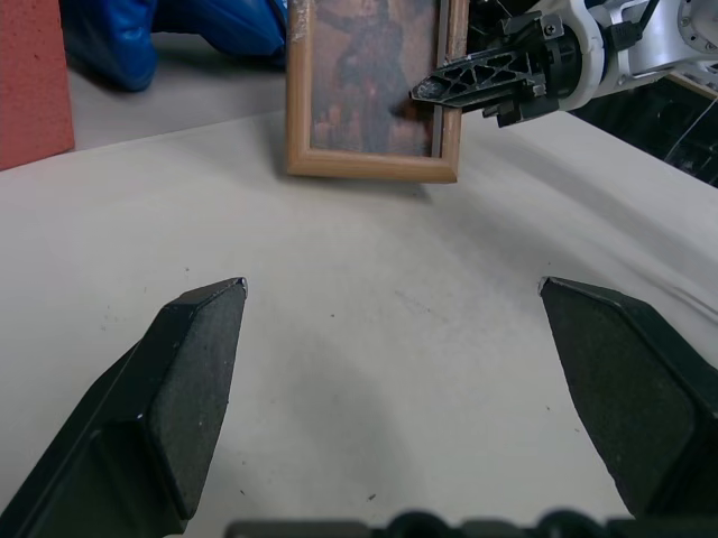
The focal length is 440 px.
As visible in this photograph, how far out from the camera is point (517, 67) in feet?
0.94

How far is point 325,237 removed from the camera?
10.57 inches

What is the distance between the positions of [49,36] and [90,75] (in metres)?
0.13

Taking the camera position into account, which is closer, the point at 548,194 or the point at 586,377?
the point at 586,377

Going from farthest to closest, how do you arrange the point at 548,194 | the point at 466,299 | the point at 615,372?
the point at 548,194 → the point at 466,299 → the point at 615,372

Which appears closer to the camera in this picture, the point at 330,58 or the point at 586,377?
the point at 586,377

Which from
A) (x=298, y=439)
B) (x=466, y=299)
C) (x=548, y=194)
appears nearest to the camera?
(x=298, y=439)

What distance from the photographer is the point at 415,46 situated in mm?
300

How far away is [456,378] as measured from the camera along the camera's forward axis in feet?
0.70

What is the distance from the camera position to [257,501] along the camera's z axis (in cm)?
14.6

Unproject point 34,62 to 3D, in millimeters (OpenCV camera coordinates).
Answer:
(-156, -101, 210)

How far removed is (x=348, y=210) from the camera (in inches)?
11.71

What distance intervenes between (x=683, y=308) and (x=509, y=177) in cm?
17.8

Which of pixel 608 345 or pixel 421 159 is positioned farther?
pixel 421 159

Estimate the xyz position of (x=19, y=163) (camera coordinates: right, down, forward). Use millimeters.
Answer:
(-178, -57, 229)

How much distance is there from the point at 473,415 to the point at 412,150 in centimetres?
18.5

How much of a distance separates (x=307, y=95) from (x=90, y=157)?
0.14 metres

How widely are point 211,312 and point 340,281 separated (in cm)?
16.0

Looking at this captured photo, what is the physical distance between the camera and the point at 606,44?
278 millimetres

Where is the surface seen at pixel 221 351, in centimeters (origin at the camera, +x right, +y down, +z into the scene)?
(-2.8, 1.6, 8.9)

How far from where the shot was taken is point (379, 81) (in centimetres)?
29.7

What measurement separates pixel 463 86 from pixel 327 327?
18.6cm

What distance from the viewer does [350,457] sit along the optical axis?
16.7cm
